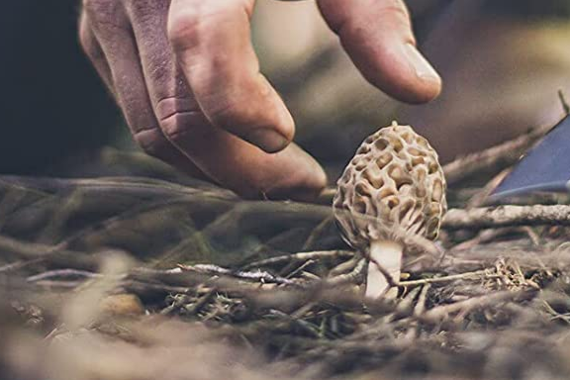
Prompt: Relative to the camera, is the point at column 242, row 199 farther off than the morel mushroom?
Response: yep

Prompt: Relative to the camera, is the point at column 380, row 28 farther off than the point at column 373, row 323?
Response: yep

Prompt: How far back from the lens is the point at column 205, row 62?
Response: Somewhere near 508 millimeters.

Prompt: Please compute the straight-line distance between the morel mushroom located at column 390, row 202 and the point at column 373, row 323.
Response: Just about 60 millimeters.

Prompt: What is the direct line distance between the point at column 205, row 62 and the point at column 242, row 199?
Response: Roughly 84 millimeters.

